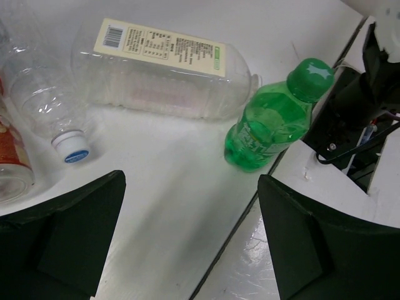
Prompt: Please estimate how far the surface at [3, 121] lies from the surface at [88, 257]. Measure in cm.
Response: Just about 19.7 cm.

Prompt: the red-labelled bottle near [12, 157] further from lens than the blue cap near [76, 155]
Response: no

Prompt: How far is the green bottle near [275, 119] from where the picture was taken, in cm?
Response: The depth is 22.0 cm.

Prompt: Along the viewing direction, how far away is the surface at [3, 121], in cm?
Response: The camera is 22.7 cm from the surface at [3, 121].

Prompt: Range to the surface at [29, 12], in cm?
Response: The depth is 34.1 cm.

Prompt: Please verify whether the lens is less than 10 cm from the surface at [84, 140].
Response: no

